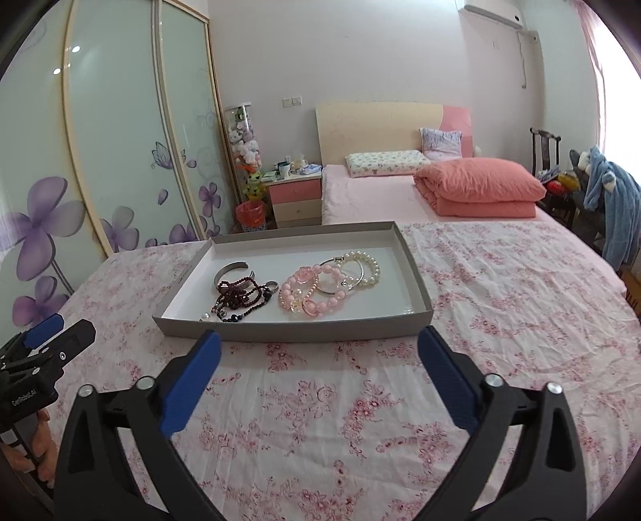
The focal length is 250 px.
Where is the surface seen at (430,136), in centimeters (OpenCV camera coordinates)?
(96.3, -108.2, 180.5)

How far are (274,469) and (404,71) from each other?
2.515m

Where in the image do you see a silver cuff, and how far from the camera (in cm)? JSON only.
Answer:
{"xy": [232, 271], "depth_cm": 37.6}

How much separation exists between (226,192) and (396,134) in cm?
162.0

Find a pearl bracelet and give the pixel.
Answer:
(367,267)

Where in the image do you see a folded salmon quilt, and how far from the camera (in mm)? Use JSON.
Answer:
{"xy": [481, 188], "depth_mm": 974}

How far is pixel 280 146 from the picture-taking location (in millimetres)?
2095

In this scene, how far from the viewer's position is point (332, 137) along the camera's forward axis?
1.976 metres

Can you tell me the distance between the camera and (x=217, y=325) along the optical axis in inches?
9.42

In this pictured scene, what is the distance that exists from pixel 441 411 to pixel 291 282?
0.232 metres

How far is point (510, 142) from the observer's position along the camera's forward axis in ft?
6.107

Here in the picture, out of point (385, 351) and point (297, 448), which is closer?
point (297, 448)

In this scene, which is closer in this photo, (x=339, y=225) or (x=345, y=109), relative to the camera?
(x=339, y=225)

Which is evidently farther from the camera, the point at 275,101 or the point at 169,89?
the point at 275,101

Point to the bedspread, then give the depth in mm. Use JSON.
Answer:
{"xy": [501, 301], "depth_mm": 248}

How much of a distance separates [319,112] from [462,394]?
2245 millimetres

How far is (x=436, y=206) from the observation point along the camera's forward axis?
1167mm

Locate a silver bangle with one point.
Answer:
(341, 281)

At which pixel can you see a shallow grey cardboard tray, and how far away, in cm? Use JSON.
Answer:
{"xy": [281, 331], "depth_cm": 23.6}

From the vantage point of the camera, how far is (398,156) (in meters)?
1.820

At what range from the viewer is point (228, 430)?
0.552 feet

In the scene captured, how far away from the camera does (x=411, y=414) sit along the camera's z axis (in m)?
0.166

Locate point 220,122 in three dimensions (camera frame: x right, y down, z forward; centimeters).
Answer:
(-91.4, -126.7, 189.4)
